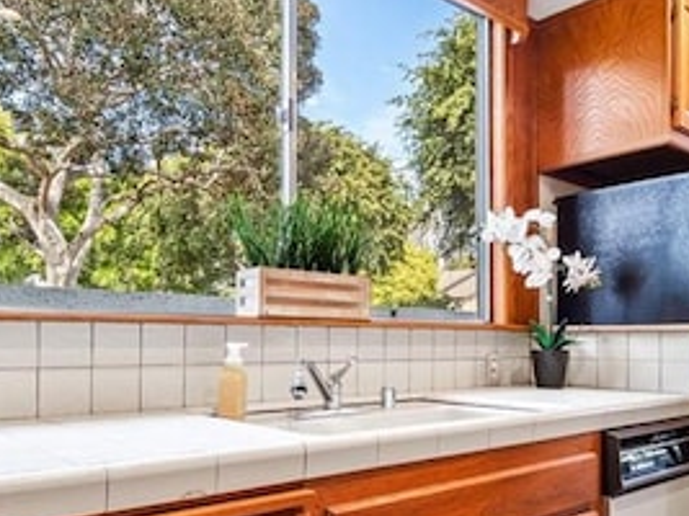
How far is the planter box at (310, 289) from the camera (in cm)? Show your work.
Edge pixels: (236, 291), (369, 296)
True size: about 34.9 cm
Size in pixels = sqrt((369 - 236)^2 + (296 - 291)^2) = 133 px
Focal length: about 690 px
Distance = focal length * true size / size in pixels = 690 * 34.9 / 133 = 181.1 cm
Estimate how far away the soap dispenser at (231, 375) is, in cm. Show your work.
Edge pixels: (234, 341), (230, 418)
True size: about 17.7 cm
Size in pixels = sqrt((234 - 230)^2 + (418 - 341)^2) = 77 px
Distance = focal length * true size / size in pixels = 690 * 17.7 / 77 = 158.6 cm
